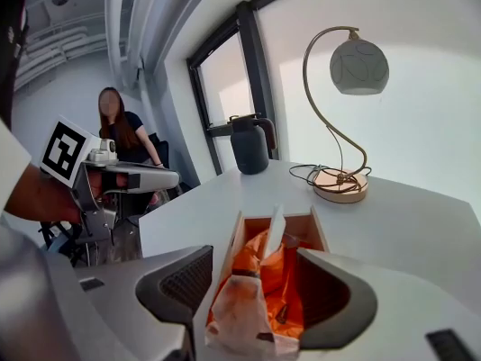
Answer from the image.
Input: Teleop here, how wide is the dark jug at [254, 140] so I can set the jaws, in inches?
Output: Roughly 6.4 in
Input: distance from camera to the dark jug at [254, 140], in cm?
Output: Roughly 47.0 cm
